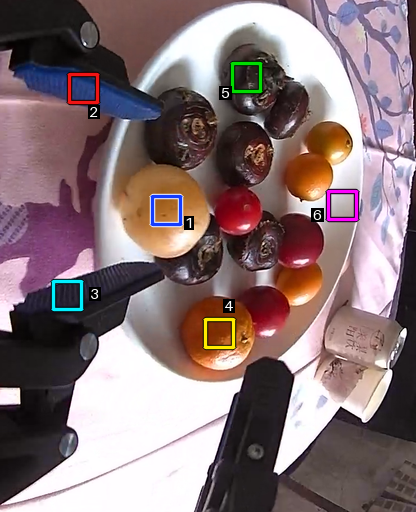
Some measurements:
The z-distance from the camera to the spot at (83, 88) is 0.079m.
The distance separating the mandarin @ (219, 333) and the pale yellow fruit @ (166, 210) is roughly 0.088m.
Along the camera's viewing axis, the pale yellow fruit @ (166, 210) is 0.145m out.
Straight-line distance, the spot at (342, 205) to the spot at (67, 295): 0.276m.
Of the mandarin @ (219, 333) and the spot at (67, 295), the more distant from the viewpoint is the mandarin @ (219, 333).
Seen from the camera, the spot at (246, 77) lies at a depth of 0.175m.
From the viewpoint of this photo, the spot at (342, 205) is 0.303m away.
